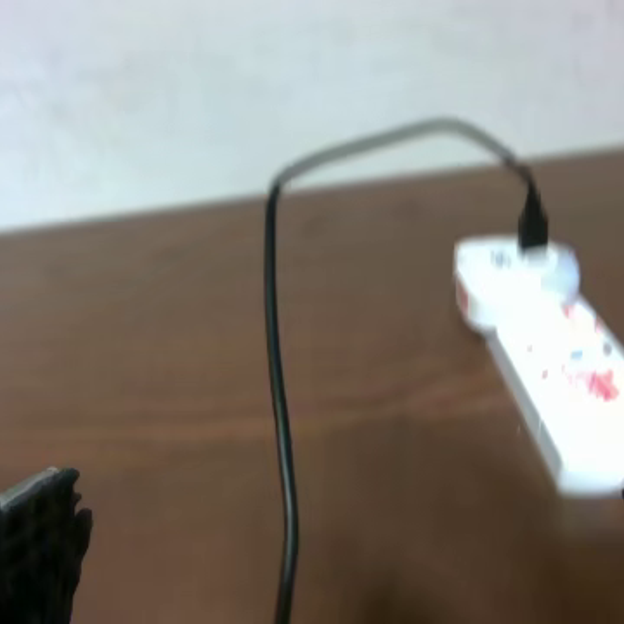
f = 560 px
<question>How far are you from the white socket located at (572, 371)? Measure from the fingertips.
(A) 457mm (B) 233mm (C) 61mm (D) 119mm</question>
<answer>(B)</answer>
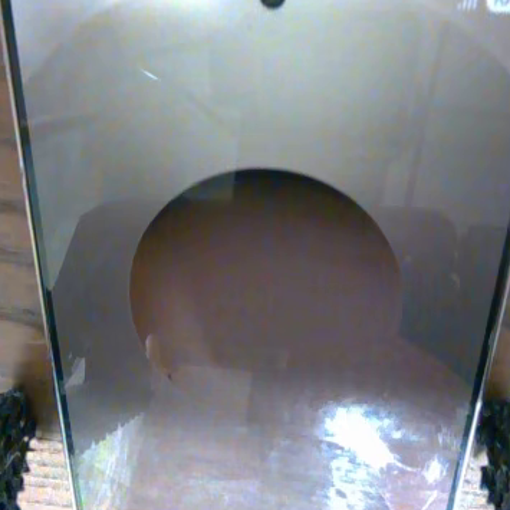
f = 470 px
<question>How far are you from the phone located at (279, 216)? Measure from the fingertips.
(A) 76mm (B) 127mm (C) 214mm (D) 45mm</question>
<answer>(D)</answer>
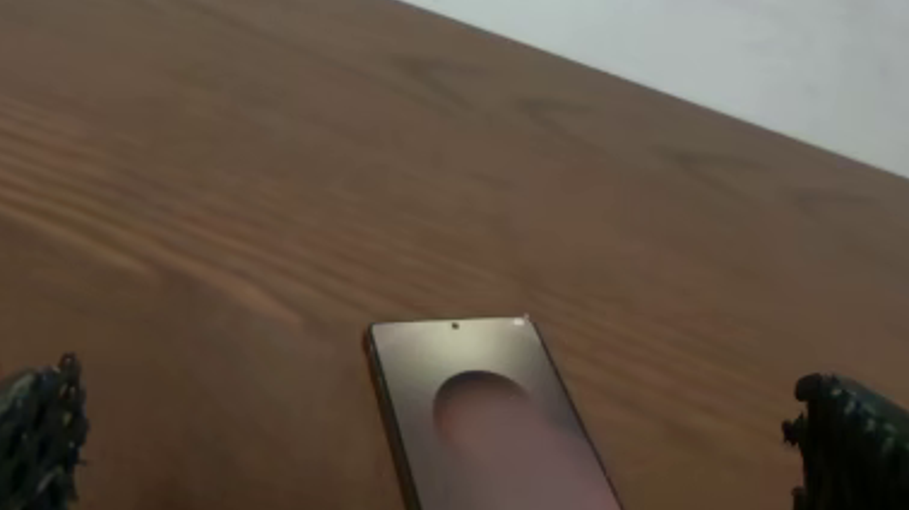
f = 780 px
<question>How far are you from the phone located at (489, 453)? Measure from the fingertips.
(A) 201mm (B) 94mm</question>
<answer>(A)</answer>
